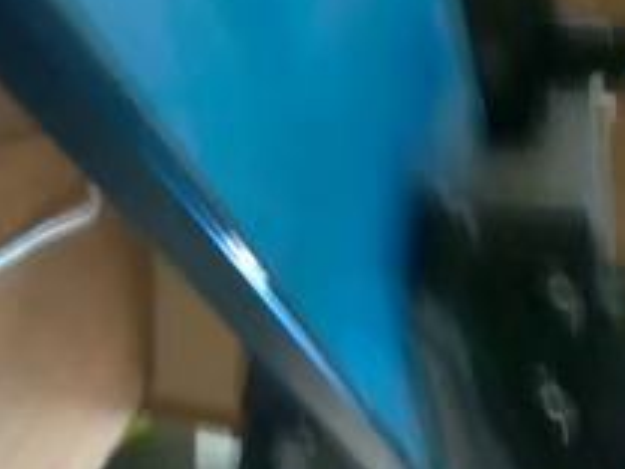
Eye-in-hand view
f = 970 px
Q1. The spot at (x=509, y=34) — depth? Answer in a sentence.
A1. Its depth is about 22.3 cm.

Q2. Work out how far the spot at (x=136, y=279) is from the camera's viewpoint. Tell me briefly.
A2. Estimated at 95.3 cm.

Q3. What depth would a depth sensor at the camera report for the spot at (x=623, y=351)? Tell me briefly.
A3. 19.7 cm, roughly.

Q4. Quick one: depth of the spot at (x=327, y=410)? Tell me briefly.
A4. 15.0 cm from the camera.

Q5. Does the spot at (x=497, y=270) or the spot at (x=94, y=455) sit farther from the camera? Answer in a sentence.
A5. The spot at (x=94, y=455), it's more distant.

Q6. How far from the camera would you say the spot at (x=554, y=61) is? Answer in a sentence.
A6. It's about 22.2 cm away.

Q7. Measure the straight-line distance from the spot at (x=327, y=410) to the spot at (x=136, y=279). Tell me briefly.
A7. Around 82.3 cm.

